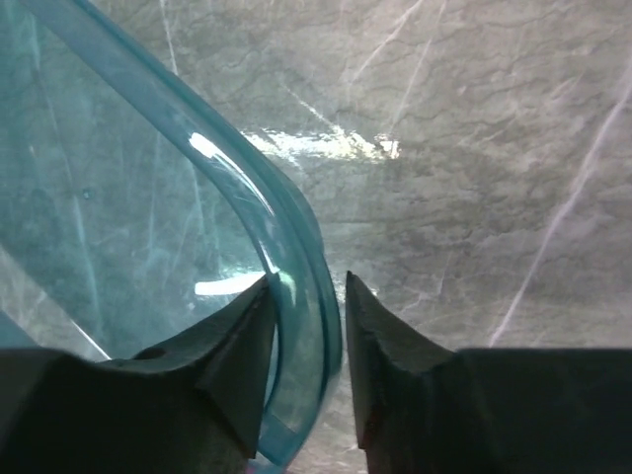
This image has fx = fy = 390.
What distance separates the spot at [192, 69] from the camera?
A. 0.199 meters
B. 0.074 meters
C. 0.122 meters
A. 0.199 meters
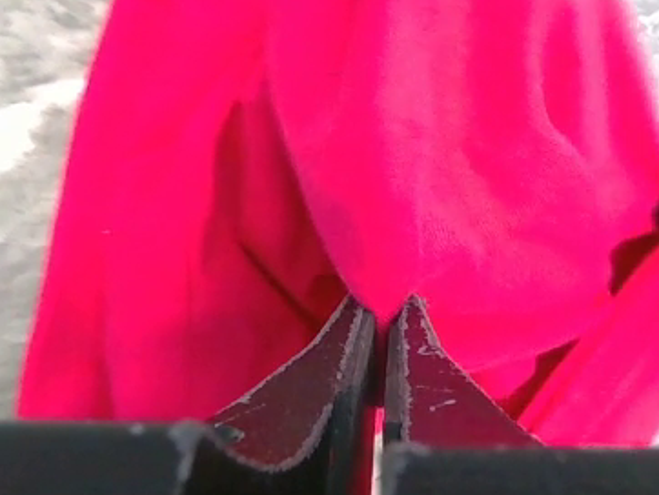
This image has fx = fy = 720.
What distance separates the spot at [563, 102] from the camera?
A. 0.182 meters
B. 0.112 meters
A. 0.182 meters
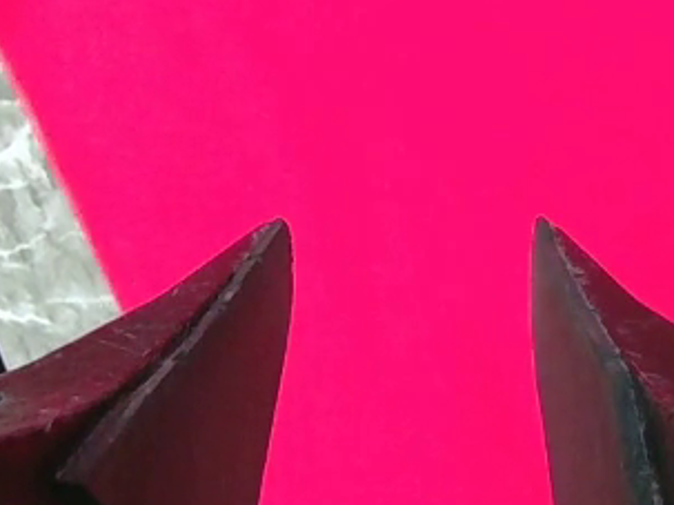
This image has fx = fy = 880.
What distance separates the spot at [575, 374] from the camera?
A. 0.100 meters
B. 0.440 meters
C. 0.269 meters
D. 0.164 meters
A. 0.100 meters
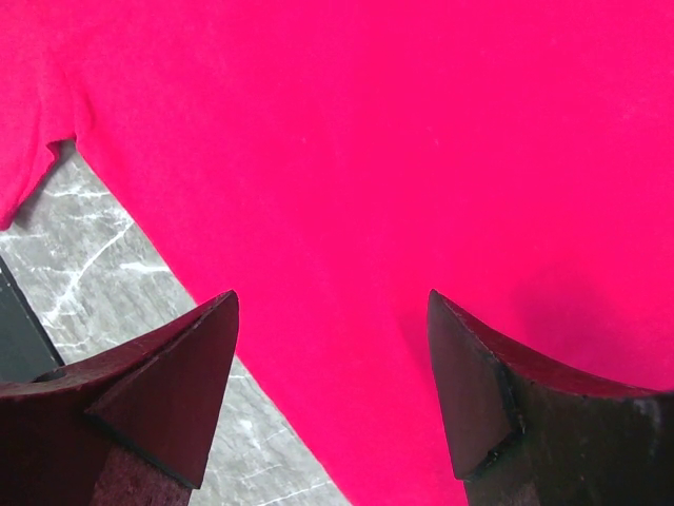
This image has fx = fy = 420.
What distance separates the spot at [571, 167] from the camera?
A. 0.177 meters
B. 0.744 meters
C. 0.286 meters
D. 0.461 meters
A. 0.177 meters
